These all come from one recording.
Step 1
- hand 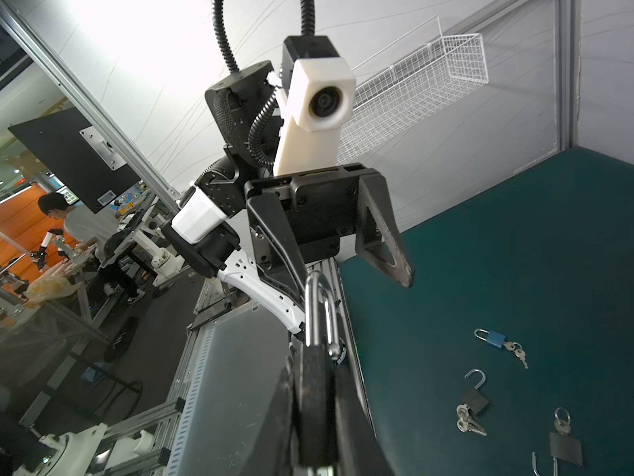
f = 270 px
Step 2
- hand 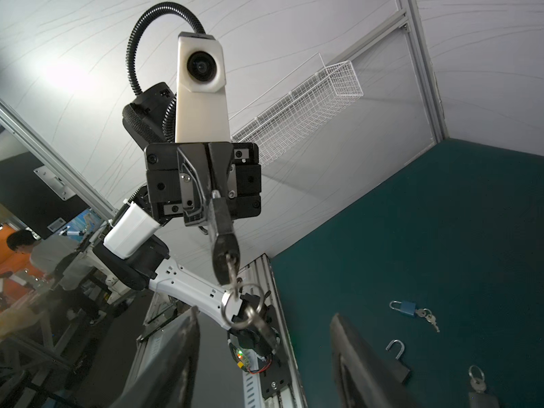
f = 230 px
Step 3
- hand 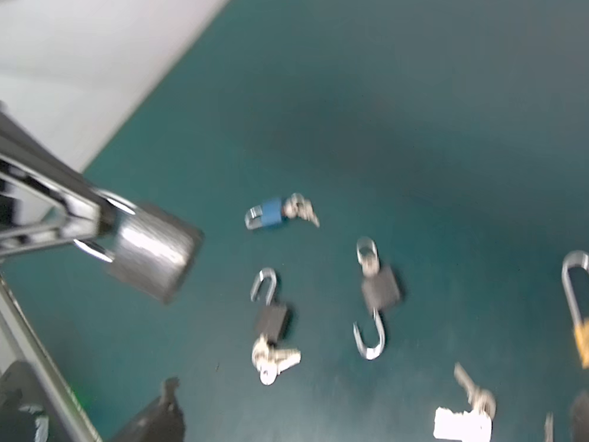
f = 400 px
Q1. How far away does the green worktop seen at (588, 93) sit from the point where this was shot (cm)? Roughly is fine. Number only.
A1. 32

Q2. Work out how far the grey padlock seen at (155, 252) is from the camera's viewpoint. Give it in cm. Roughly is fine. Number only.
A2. 18

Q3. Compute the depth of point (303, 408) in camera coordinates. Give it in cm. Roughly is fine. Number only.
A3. 35

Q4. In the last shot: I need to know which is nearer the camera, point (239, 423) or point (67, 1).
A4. point (239, 423)

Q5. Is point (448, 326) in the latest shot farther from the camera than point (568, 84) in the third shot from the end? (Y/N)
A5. N.

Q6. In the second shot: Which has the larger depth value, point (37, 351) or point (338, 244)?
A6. point (37, 351)

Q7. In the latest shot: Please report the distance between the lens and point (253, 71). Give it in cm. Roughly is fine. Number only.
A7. 60

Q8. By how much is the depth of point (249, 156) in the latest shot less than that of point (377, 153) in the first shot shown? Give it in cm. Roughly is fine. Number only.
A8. 20

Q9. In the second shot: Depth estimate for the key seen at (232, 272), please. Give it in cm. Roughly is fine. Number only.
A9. 11

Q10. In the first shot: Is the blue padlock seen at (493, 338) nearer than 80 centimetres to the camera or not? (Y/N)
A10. Y.

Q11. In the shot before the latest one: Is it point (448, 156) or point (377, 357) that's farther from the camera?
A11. point (448, 156)

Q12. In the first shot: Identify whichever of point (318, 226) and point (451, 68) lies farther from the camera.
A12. point (451, 68)

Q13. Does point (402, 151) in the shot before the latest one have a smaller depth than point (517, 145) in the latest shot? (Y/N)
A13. N.

